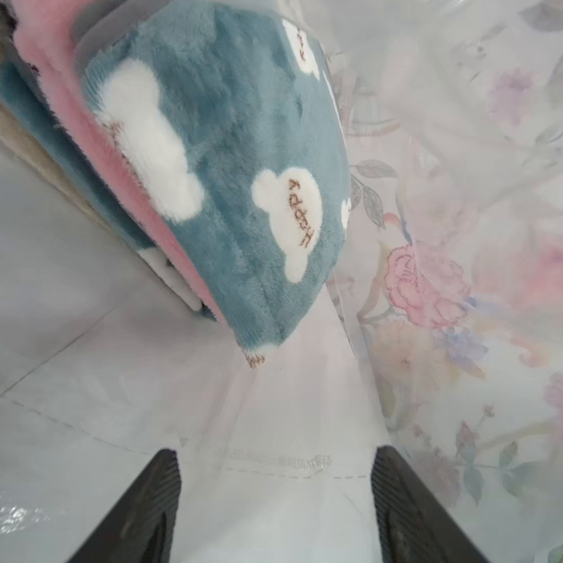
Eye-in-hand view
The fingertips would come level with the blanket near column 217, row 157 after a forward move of 110 millimetres.
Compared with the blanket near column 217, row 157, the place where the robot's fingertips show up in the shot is lower.
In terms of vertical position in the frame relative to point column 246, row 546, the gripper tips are further up.
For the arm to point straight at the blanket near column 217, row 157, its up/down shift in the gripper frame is 59 millimetres up.
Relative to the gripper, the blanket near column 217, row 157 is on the left.
